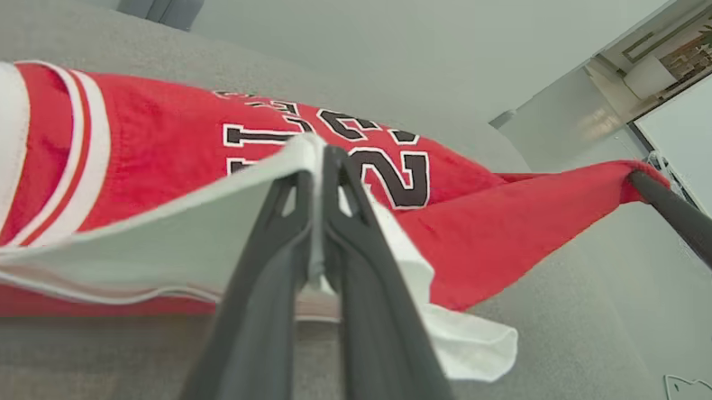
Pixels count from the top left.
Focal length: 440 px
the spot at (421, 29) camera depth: 827 mm.
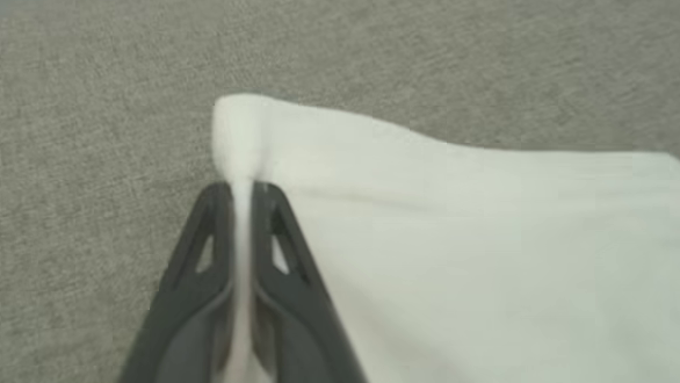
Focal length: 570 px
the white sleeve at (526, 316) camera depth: 124 mm.
